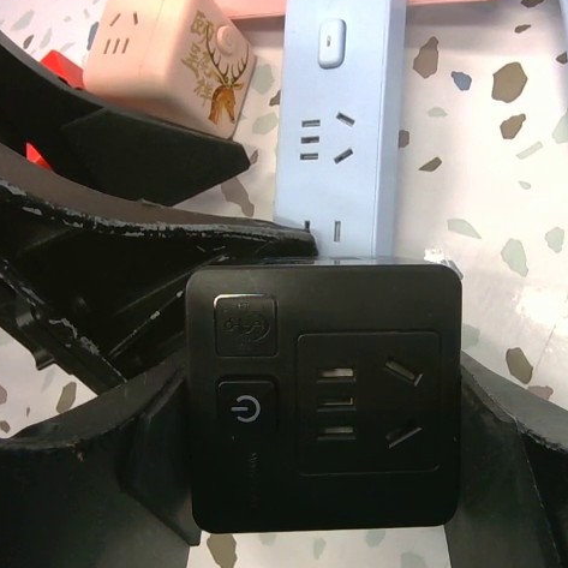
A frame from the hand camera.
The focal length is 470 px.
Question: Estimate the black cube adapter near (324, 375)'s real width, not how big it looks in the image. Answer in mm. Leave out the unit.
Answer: 58

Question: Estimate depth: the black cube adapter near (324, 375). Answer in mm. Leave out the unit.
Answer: 100

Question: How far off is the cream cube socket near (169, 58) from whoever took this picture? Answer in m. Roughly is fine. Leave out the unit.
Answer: 0.21

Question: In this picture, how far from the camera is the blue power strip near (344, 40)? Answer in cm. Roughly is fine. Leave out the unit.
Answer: 17

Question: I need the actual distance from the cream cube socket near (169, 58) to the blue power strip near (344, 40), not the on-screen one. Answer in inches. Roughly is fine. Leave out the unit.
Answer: 3

